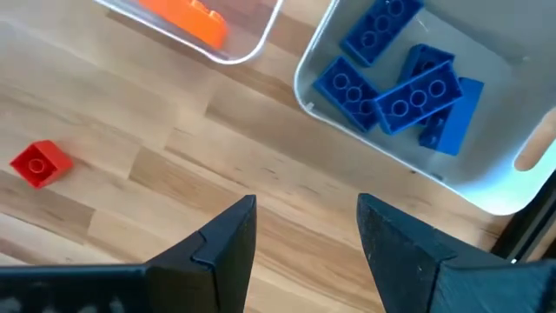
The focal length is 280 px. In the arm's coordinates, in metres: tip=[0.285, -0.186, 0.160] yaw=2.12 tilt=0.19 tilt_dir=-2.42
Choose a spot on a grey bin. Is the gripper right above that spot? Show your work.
Grey bin: pixel (317, 96)
Spot straight below the gripper: (300, 146)
Gap right in the image ~ 0.015 m
Gap up in the image ~ 0.048 m
Image right, in the arm's axes = (cos(yaw), sin(yaw)) = (cos(2.12), sin(2.12)) = (-0.522, 0.853)
Image up, in the arm's axes = (-sin(yaw), cos(yaw)) = (-0.853, -0.522)
Move = gap right * image right + gap up * image up = 0.015 * (-0.522, 0.853) + 0.048 * (-0.853, -0.522) = (-0.049, -0.012) m
New position = tip + move = (0.285, -0.186) + (-0.049, -0.012) = (0.236, -0.198) m
Length of the move = sqrt((-0.049)**2 + (-0.012)**2) = 0.050 m
Lined up (within 0.02 m)? 0.050 >= 0.02, so no
